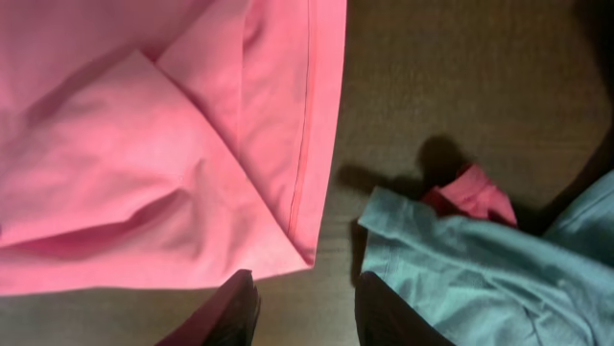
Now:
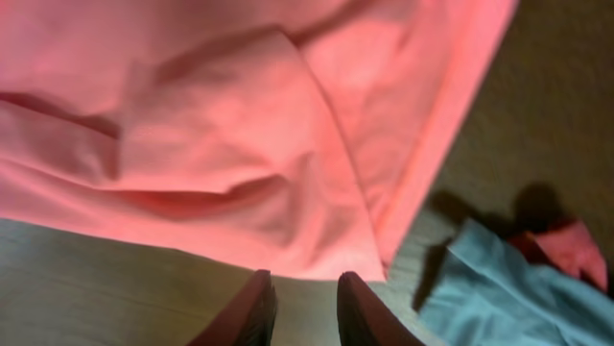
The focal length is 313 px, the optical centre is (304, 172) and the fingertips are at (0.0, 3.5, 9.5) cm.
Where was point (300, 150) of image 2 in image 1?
[194, 160]
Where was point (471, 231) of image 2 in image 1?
[375, 199]
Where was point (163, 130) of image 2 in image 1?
[38, 174]
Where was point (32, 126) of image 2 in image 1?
out of view
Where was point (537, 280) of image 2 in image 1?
[446, 231]
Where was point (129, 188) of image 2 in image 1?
[17, 241]
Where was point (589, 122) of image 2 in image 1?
[464, 67]
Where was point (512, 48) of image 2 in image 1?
[370, 12]
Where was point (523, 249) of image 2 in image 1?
[433, 204]
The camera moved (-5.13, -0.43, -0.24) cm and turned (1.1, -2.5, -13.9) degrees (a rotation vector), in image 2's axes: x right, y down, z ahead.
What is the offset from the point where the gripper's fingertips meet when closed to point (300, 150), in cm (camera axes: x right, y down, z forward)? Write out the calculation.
Match in image 1: (194, 160)
Lens distortion: small
Without the rotation = (194, 160) rotated by (-1.1, 2.5, 13.9) degrees = (214, 142)
Disparity in x = 214 - 300 = -86 px
Pixels from centre = 214 - 304 = -90 px
Depth = (focal length × move right - pixels from centre × move ahead) / disparity = (313 × (-5.13) - (-90) × (-0.24)) / (-86) = (-1605.69 - 21.6) / (-86) = -1627.29 / (-86) = 18.9 cm
Right of the camera = (x - centre x) × depth / focal length = (300 - 304) × 18.9 / 313 = -0.2 cm
Down from the camera = (y - centre y) × depth / focal length = (150 - 172) × 18.9 / 313 = -1.3 cm
Offset = (right, down, depth) - fingertips = (-0.2, -1.3, 18.9) - (0.0, 3.5, 9.5) = (-0.2, -4.8, 9.4) cm
Would the fingertips close on that exact spot? no
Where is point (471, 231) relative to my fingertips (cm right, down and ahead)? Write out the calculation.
Match in image 1: (375, 199)
Lens distortion: small
Without the rotation = (375, 199) rotated by (-1.1, 2.5, 13.9) degrees = (380, 223)
Disparity in x = 380 - 471 = -91 px
Pixels from centre = 380 - 304 = 76 px
Depth = (focal length × move right - pixels from centre × move ahead) / disparity = (313 × (-5.13) - 76 × (-0.24)) / (-91) = (-1605.69 - (-18.24)) / (-91) = -1587.45 / (-91) = 17.4 cm
Right of the camera ≈ 9.4 cm
Down from the camera ≈ 3.3 cm
Offset = (right, down, depth) - fingertips = (9.4, 3.3, 17.4) - (0.0, 3.5, 9.5) = (9.4, -0.2, 7.9) cm
Would the fingertips close on that exact spot? no
